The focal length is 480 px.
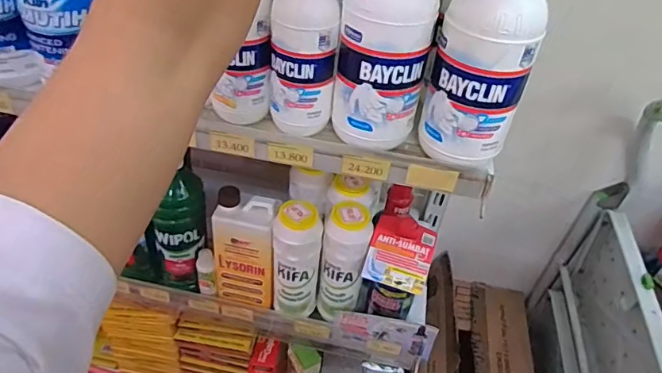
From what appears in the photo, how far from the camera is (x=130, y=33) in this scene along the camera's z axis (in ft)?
0.660

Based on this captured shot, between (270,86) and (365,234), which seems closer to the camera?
(270,86)

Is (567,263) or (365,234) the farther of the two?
(567,263)

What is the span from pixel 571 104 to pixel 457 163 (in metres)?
0.459

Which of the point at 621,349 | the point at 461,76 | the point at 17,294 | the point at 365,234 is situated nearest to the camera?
the point at 17,294

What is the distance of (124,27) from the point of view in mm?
200

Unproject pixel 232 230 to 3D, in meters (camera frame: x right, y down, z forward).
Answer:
(-0.142, 0.063, 0.696)

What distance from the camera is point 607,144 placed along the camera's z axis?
2.817 feet

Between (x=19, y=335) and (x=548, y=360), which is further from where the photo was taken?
(x=548, y=360)

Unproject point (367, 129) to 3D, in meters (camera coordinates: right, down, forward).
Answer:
(0.038, -0.059, 0.505)

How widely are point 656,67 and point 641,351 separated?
0.465 metres

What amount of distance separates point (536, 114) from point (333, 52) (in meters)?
0.548

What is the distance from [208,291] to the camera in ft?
2.589

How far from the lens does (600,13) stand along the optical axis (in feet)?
2.570

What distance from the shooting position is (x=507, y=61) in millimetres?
431

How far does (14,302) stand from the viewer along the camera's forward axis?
0.170 m

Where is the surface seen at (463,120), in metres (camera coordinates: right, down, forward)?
(0.129, -0.065, 0.473)

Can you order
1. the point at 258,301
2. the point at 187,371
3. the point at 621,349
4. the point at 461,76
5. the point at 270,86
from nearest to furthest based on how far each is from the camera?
the point at 461,76 < the point at 270,86 < the point at 258,301 < the point at 621,349 < the point at 187,371

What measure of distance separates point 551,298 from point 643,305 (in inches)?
13.65

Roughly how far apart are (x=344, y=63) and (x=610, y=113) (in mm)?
578

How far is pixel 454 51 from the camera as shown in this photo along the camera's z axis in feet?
1.476

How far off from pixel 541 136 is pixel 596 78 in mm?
134

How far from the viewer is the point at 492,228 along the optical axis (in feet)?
3.407
